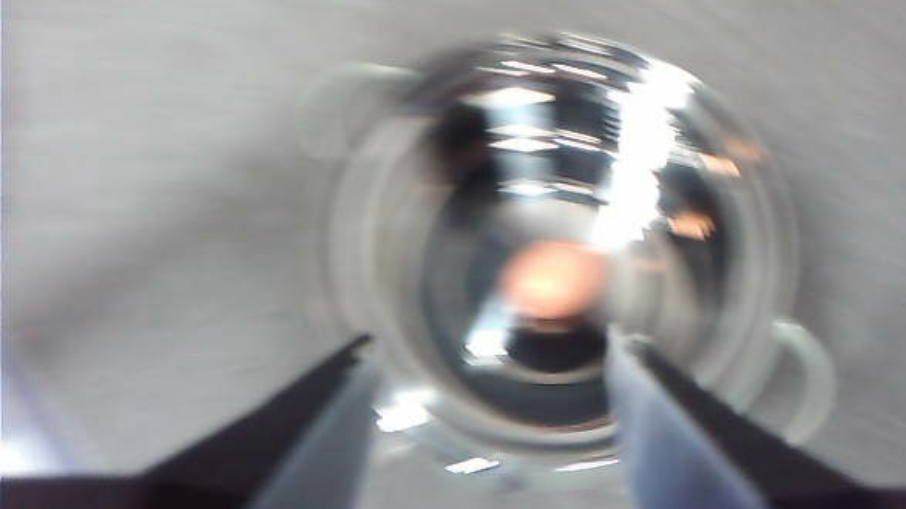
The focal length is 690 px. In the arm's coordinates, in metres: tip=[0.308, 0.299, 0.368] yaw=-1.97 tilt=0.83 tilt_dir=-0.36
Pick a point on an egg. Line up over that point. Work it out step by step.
Egg: pixel (556, 278)
Going straight down, the gripper lands at: (526, 505)
Error right in the image: about 0.019 m
Error up in the image: about 0.118 m
Image right, in the arm's axes = (cos(yaw), sin(yaw)) = (cos(-1.97), sin(-1.97)) = (-0.389, -0.921)
Image up, in the arm's axes = (-sin(yaw), cos(yaw)) = (0.921, -0.389)
Move = error right * image right + error up * image up = 0.019 * (-0.389, -0.921) + 0.118 * (0.921, -0.389) = (0.101, -0.063) m
New position = tip + move = (0.308, 0.299) + (0.101, -0.063) = (0.409, 0.236) m
Distance to move = sqrt(0.101^2 + (-0.063)^2) = 0.119 m
Lined up to begin with (within 0.02 m)? 0.119 >= 0.02, so no
